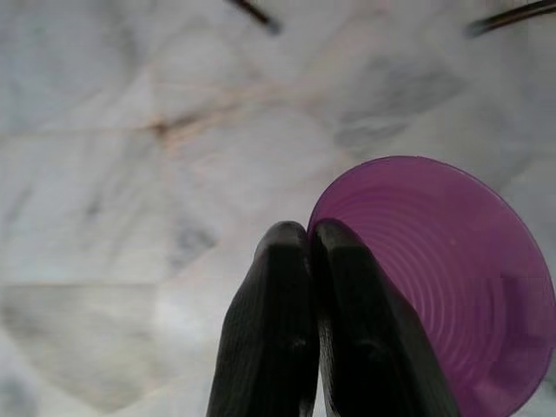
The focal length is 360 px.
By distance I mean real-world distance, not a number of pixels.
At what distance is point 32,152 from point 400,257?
3.067 feet

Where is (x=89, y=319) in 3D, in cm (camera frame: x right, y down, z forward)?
(-43.7, 24.5, 80.3)

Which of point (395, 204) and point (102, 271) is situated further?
point (102, 271)

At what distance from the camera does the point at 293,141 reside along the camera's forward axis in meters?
0.769

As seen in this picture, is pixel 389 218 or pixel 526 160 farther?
pixel 526 160

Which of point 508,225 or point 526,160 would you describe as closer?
point 508,225

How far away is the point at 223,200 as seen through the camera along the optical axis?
0.767 m

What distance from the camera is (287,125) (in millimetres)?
771

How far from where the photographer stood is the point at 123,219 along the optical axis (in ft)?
2.594

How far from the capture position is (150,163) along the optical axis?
0.784 m

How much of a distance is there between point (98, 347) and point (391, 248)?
0.858 m

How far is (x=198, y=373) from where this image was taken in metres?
0.758

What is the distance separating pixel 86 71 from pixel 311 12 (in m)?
0.529

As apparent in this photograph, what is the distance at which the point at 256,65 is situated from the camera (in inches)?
30.67

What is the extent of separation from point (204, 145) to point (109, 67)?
0.290 meters

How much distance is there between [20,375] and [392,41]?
44.84 inches

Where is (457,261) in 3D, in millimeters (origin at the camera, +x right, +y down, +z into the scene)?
(64, 18, 129)

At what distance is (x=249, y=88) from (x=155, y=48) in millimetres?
235

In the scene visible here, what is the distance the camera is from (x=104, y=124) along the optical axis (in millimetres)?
797

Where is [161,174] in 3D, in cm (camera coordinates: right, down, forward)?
(-26.6, -8.1, 78.2)

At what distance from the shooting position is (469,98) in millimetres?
782
